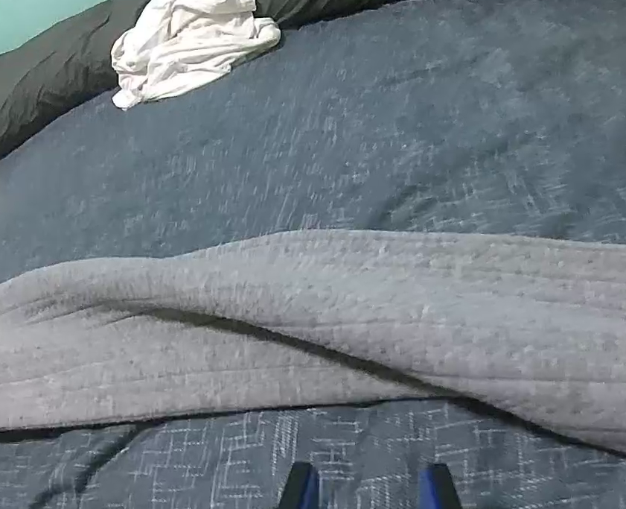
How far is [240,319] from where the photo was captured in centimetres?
21.0

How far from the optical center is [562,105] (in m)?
0.34

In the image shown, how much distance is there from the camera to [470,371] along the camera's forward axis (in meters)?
0.16

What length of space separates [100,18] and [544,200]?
90.1 centimetres

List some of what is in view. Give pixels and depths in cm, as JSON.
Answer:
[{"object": "blue bed cover", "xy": [520, 110], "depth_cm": 34.4}, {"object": "crumpled white cloth", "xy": [193, 36], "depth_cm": 67.4}, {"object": "grey knitted garment", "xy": [371, 326], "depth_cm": 17.8}]

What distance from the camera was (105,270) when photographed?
260 mm

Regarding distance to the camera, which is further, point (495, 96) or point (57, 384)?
point (495, 96)

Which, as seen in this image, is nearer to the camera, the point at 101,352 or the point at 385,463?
the point at 385,463

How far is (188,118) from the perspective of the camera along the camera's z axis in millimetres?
544

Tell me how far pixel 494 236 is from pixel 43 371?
0.927 feet

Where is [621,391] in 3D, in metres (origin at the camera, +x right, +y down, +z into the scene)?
(0.109, 0.043, 0.129)

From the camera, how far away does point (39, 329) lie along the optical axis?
0.28m

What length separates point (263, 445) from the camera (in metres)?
0.20

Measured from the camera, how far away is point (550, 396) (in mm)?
141

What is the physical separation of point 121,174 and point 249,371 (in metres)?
0.36

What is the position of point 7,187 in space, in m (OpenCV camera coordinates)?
(-0.533, -0.149, 0.671)

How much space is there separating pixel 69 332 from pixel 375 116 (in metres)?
0.30

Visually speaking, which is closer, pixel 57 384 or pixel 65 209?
pixel 57 384
